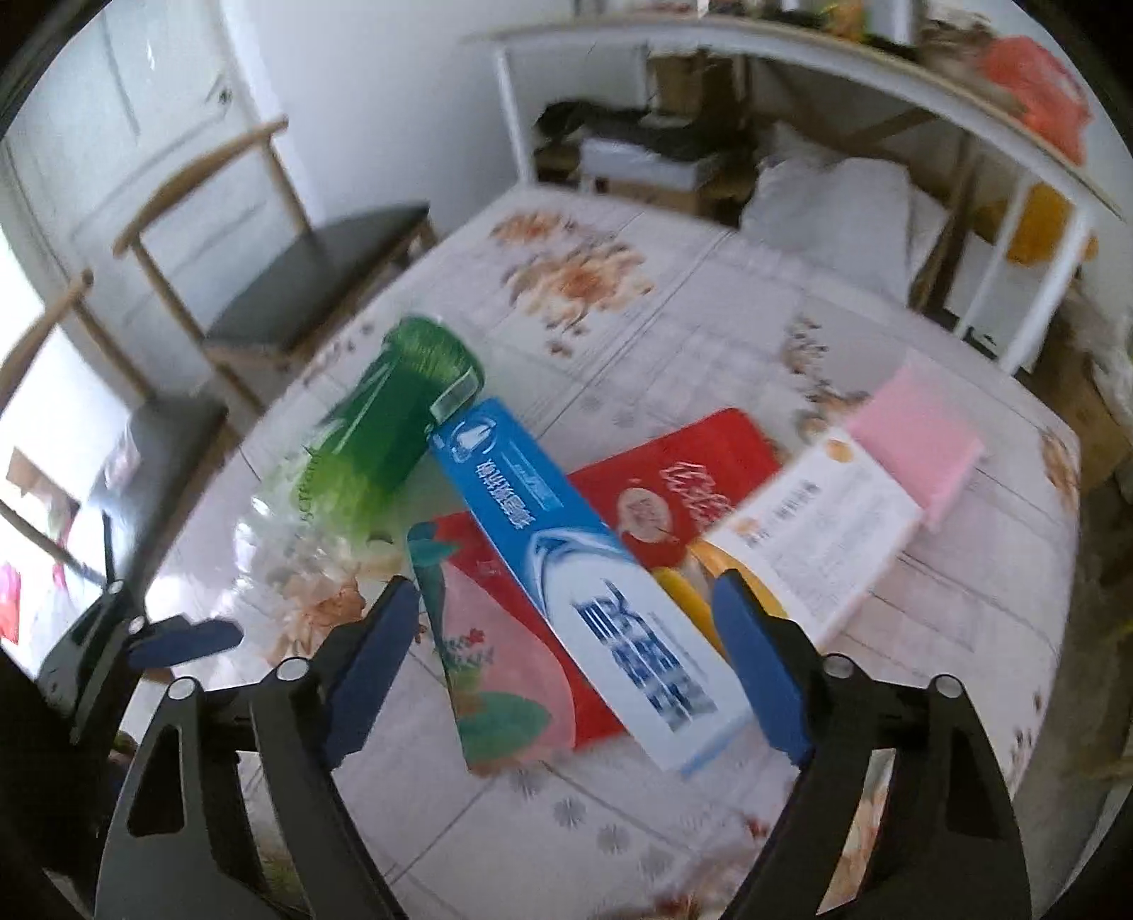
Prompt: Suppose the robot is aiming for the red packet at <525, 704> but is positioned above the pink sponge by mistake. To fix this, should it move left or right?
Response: Left.

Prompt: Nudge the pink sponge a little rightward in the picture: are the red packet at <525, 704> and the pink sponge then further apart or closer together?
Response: Further apart.

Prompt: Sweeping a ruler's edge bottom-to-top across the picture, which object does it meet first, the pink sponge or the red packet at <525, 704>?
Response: The red packet.

